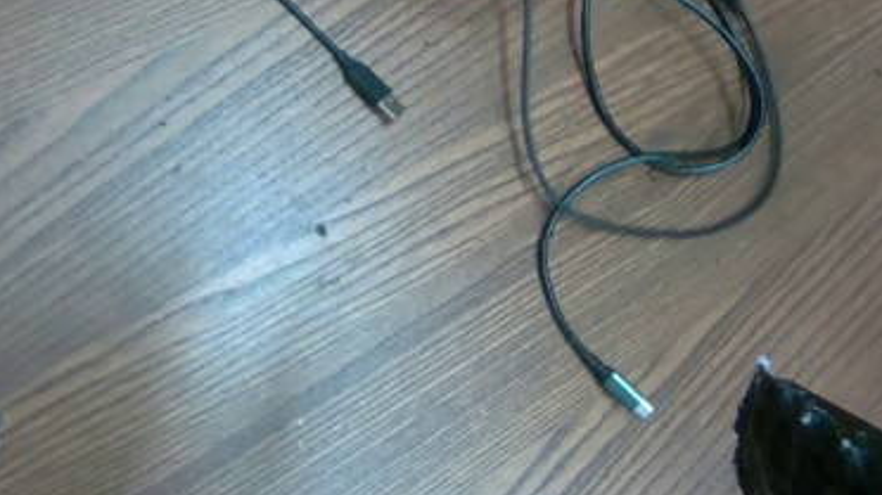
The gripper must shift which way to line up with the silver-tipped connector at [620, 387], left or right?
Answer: right
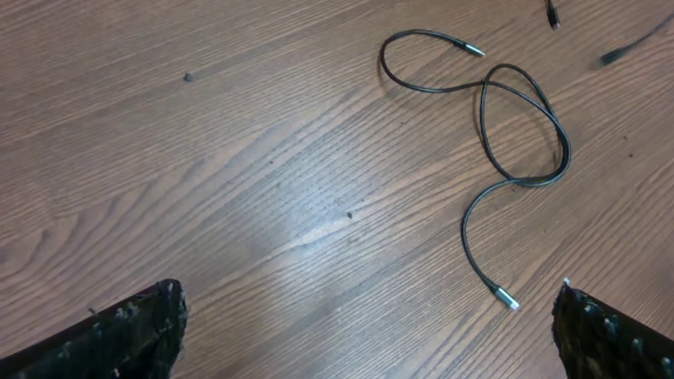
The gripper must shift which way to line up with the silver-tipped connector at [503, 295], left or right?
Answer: right
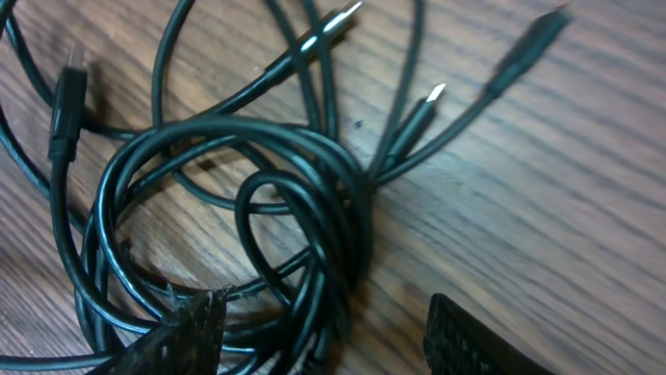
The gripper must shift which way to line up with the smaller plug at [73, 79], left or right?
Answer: left
